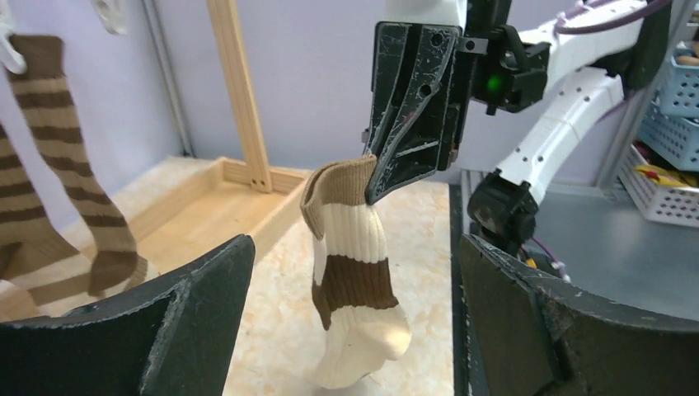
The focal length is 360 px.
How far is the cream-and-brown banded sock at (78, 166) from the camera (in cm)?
25.3
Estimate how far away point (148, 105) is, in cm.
84.9
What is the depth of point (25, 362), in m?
0.05
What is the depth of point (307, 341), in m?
0.46
